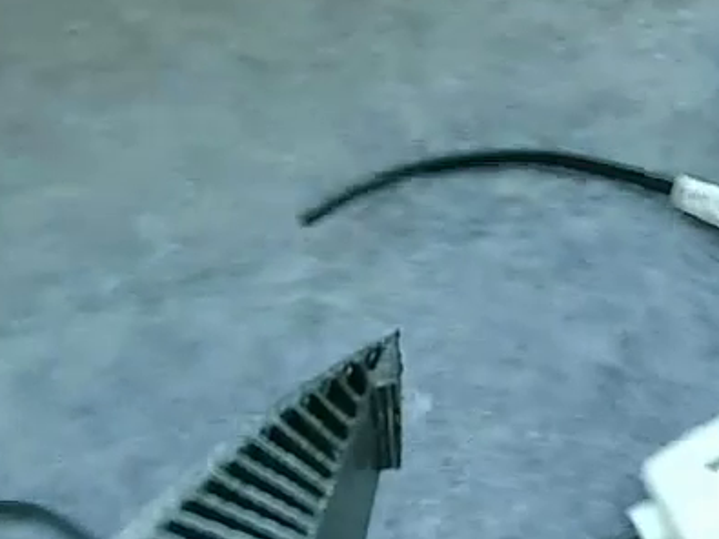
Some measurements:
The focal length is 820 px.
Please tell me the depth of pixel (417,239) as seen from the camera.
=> approximately 10.3 inches
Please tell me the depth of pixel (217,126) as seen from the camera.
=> approximately 12.2 inches
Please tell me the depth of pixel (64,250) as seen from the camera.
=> approximately 12.4 inches
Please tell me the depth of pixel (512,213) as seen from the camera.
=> approximately 10.0 inches
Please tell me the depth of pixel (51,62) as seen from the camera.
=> approximately 13.8 inches
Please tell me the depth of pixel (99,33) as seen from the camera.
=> approximately 13.7 inches
